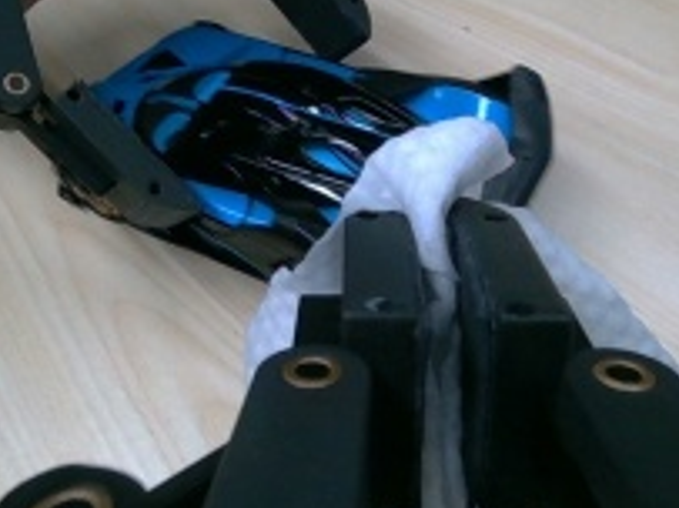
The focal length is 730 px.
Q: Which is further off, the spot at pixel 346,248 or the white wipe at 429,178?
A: the white wipe at 429,178
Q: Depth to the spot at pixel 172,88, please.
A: 209 millimetres
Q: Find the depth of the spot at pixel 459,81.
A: 184 millimetres
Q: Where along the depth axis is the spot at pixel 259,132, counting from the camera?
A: 186 millimetres
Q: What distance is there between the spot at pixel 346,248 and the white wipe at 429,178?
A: 27 millimetres
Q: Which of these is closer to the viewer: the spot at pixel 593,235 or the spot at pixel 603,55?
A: the spot at pixel 593,235
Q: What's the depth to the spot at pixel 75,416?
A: 182 millimetres
